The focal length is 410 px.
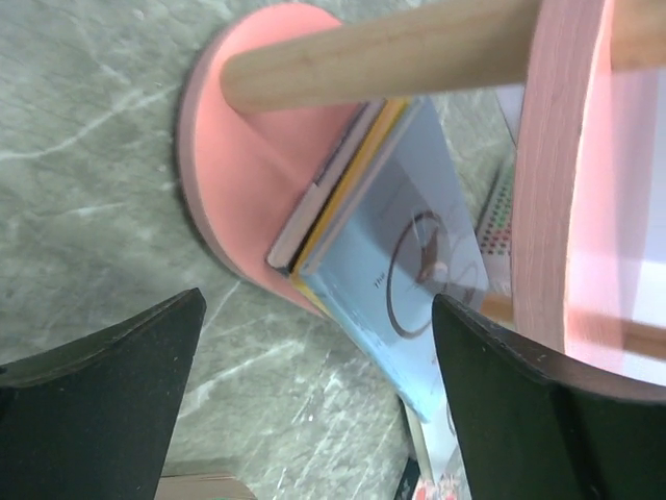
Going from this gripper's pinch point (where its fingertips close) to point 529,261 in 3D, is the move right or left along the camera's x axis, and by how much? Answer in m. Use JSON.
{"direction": "right", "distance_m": 0.061}

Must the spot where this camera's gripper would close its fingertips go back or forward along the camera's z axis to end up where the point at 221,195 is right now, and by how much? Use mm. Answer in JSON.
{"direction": "forward", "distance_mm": 66}

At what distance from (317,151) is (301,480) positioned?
0.28 m

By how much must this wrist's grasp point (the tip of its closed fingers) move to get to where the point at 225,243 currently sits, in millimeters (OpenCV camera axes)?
(-52, -23, 74)

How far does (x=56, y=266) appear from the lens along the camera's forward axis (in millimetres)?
187

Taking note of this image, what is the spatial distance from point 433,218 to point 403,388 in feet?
0.41

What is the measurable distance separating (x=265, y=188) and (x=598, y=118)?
170 millimetres

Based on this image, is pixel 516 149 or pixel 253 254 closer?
pixel 516 149

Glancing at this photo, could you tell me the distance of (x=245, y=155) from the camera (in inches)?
8.78

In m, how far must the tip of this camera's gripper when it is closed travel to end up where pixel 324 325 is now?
0.20

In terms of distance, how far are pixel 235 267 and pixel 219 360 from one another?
72 mm

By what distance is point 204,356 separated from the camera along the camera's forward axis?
0.842 ft

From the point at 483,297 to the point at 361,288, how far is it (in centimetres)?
20.3

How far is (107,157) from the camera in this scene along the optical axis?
0.20 metres

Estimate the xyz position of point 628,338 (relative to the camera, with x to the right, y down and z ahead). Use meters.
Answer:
(0.269, 0.077, 0.366)

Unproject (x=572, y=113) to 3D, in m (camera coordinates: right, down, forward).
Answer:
(0.057, -0.033, 0.095)

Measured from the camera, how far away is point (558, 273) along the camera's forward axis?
0.358ft

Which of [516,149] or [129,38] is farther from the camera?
[129,38]

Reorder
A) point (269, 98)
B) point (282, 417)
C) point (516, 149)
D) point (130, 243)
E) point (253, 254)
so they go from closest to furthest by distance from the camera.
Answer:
point (516, 149) → point (269, 98) → point (130, 243) → point (253, 254) → point (282, 417)

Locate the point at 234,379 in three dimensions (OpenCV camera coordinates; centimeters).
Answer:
(-6.6, 8.7, 27.8)

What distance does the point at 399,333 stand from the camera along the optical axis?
0.28 m

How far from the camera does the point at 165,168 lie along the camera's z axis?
0.22 meters

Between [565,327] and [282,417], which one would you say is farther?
[282,417]

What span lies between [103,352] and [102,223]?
133 mm

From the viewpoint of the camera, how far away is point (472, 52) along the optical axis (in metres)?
0.12

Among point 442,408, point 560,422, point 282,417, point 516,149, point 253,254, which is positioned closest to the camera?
point 560,422

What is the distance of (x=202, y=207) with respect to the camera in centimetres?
21.0
